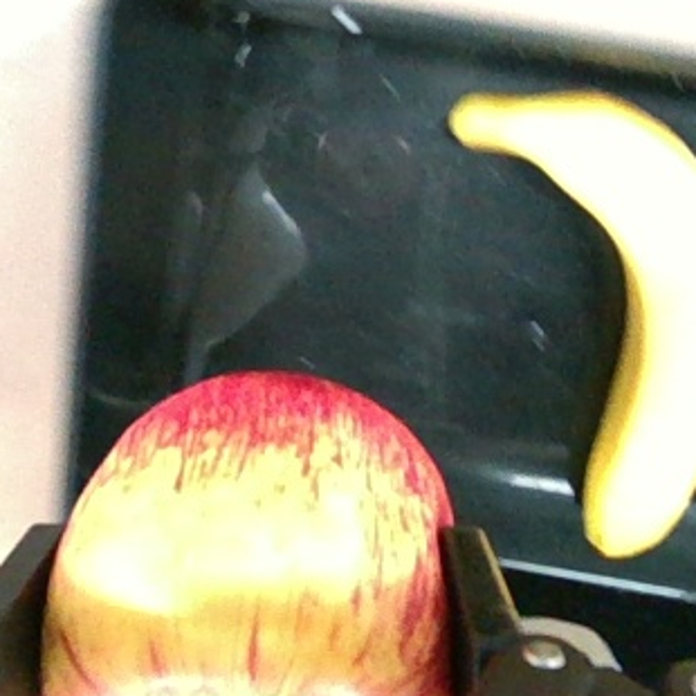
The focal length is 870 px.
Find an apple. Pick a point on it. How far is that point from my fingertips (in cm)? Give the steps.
Where the fingertips would meet: at (253, 592), depth ≈ 16.4 cm
Apple: at (248, 569), depth ≈ 11.7 cm
Forward = object depth − fingertip depth = 11.7 − 16.4 = -4.7 cm
Right of the fingertips ≈ 0.2 cm
Down from the fingertips ≈ -2.1 cm
Straight-line distance = √(forward² + right² + down²) = √((-4.7)² + 0.2² + (-2.1)²) = 5.2 cm
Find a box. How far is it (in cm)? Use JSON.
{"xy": [257, 279], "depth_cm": 35.7}
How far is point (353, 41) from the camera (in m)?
0.324
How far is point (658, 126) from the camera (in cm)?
29.6
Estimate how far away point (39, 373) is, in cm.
38.5
